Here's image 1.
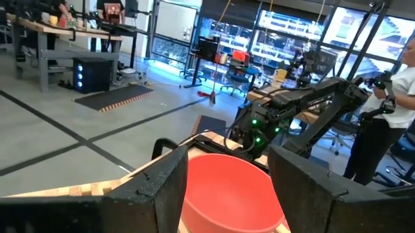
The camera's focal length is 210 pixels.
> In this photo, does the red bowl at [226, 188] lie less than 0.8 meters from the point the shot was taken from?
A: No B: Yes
B
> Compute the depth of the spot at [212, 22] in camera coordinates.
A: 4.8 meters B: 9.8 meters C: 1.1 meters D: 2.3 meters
A
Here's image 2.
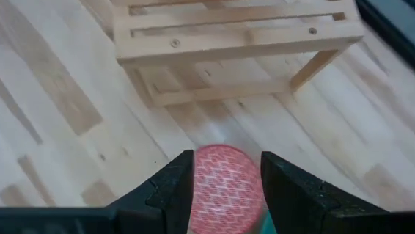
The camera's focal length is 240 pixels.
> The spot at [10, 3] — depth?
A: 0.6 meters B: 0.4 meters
B
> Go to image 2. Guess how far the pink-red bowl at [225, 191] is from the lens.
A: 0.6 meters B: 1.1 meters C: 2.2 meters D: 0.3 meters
D
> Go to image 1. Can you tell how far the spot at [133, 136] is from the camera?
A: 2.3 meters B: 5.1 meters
A
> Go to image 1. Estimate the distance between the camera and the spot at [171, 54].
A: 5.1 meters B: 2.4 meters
A
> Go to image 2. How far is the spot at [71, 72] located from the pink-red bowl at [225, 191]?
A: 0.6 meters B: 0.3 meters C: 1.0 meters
B
